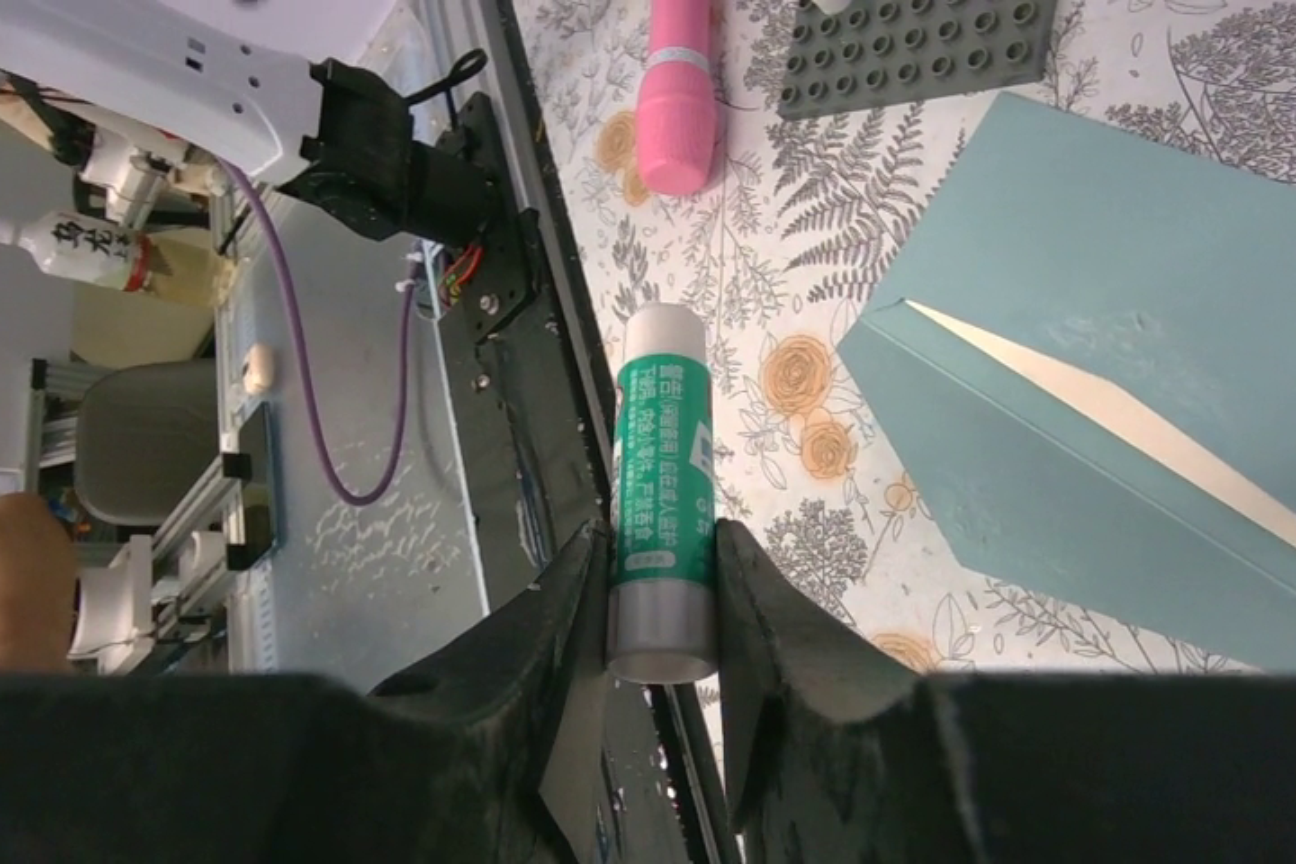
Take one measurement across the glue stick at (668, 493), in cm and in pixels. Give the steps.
True size ≈ 1.8 cm
Opposite edges: (614, 493), (713, 493)
Apparent size = 713 - 614 = 99 px
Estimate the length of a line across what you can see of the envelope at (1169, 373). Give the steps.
True size ≈ 16.0 cm
Opposite edges: (1092, 607), (1237, 171)
Apparent size = √((1237 - 1092)² + (607 - 171)²) = 459 px
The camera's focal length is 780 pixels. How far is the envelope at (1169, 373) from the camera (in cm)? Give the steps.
Distance = focal length × true size / apparent size = 780 × 16.0 / 459 = 27.2 cm
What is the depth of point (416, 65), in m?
0.69
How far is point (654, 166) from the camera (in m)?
0.41
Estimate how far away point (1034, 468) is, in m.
0.30
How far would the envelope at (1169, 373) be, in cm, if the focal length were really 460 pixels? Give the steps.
Distance = focal length × true size / apparent size = 460 × 16.0 / 459 = 16.0 cm
